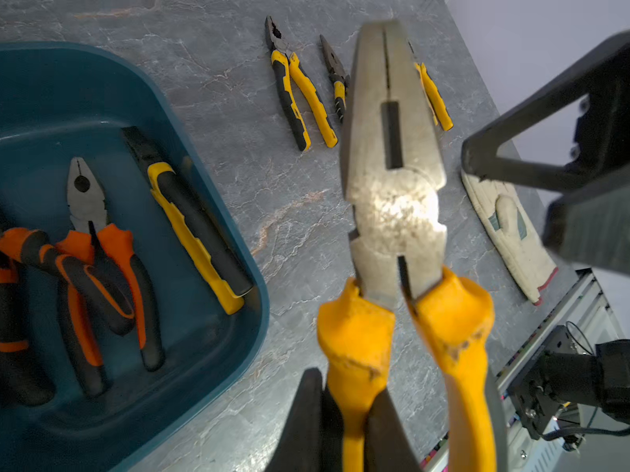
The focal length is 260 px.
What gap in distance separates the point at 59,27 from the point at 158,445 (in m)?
0.337

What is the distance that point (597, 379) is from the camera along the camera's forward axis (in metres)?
0.309

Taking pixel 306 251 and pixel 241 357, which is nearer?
pixel 241 357

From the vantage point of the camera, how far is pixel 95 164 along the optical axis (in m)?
0.235

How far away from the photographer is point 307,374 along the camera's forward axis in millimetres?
92

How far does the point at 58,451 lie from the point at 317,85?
1.320 feet

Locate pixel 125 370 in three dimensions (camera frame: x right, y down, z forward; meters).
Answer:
(-0.138, 0.093, 0.209)

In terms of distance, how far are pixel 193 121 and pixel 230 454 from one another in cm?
28.7

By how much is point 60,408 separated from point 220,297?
0.113 metres

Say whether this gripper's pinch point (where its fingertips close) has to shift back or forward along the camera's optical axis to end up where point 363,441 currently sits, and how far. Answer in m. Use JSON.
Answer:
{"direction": "back", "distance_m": 0.032}

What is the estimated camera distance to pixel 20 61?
0.189 meters

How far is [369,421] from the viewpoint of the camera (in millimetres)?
64

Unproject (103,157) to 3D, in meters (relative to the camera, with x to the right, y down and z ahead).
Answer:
(-0.178, -0.063, 0.239)

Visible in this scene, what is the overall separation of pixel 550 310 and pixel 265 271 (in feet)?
1.642

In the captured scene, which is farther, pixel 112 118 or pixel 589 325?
pixel 589 325

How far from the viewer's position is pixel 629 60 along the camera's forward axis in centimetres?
8.9

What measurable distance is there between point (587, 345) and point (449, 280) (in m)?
0.618

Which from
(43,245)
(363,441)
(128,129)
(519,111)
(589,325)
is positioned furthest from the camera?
(589,325)

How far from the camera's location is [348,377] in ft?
0.212

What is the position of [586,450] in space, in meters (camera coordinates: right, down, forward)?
(0.408, 0.302, 0.371)

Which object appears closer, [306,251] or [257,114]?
[306,251]

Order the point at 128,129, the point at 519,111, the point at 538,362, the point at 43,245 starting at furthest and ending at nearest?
the point at 538,362 → the point at 128,129 → the point at 43,245 → the point at 519,111

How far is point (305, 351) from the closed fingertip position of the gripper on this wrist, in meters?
0.177

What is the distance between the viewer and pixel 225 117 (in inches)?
11.67

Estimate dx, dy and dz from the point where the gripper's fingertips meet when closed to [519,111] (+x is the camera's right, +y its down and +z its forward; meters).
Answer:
(0.080, -0.099, 0.011)

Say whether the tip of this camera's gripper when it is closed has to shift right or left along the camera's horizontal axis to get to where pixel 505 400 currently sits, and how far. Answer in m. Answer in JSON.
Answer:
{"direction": "right", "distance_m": 0.251}

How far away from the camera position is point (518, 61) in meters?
0.526
